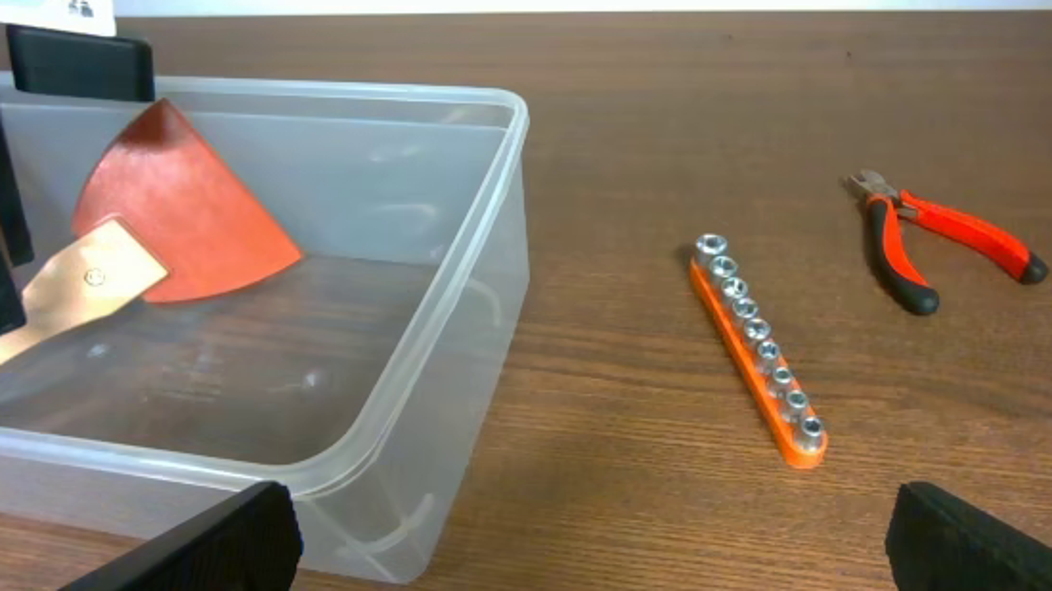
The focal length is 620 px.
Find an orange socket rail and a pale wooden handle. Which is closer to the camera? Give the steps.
Orange socket rail: pixel (802, 459), depth ≈ 24.0 cm
Pale wooden handle: pixel (104, 270), depth ≈ 28.7 cm
Depths: 24.0 < 28.7
Answer: orange socket rail
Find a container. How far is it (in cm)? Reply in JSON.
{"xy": [308, 383], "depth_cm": 28.9}
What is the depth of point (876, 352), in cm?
28.1
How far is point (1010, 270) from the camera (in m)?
0.308
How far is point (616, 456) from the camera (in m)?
0.252
